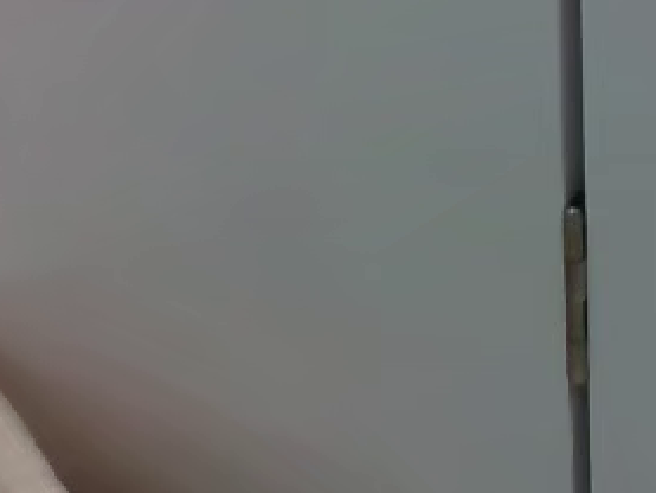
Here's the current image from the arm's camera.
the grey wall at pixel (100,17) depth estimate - 332 mm.
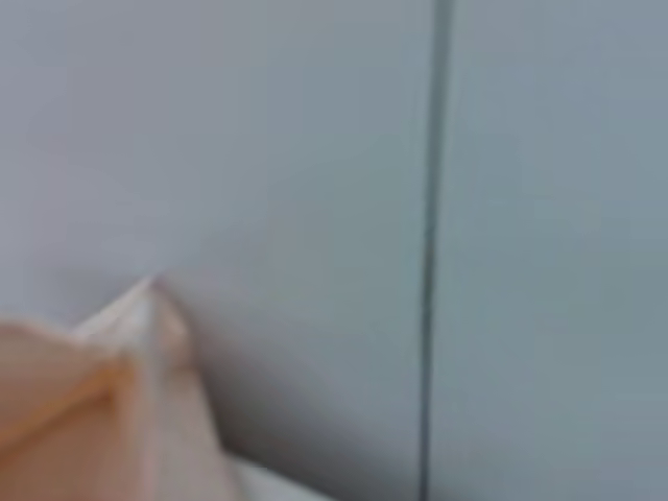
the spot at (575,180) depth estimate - 249 mm.
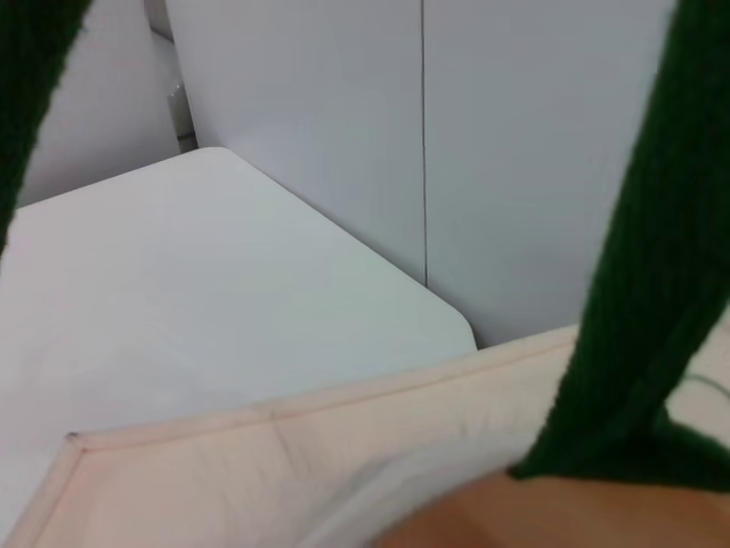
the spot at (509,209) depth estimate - 398 mm.
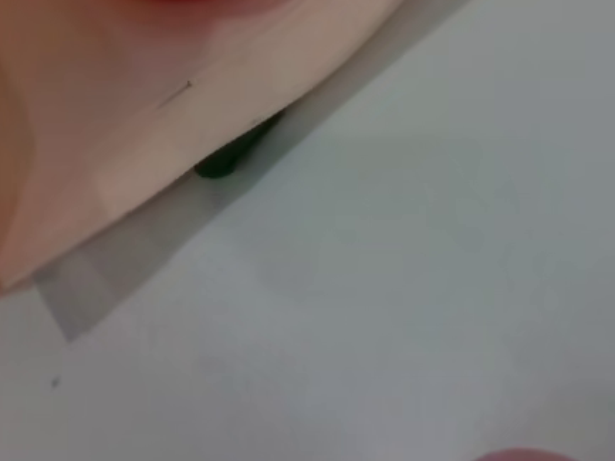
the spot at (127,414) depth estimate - 258 mm.
